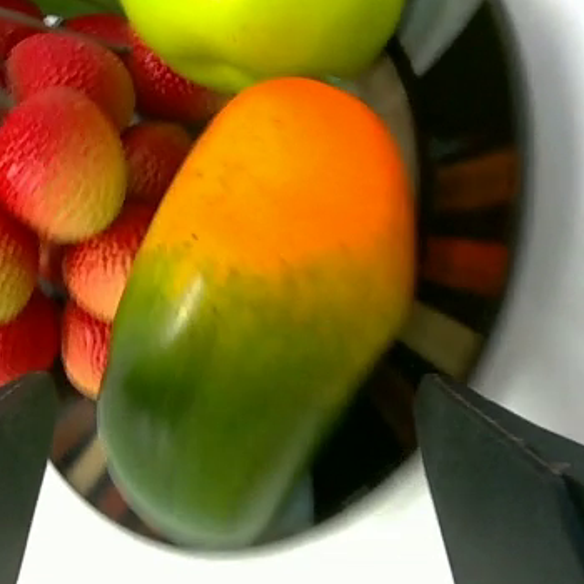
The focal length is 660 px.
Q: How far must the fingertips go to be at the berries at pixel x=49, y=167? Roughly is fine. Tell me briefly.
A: Right now, the berries at pixel x=49, y=167 is 8 centimetres from the gripper tips.
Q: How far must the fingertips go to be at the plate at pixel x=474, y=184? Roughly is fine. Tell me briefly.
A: Right now, the plate at pixel x=474, y=184 is 8 centimetres from the gripper tips.
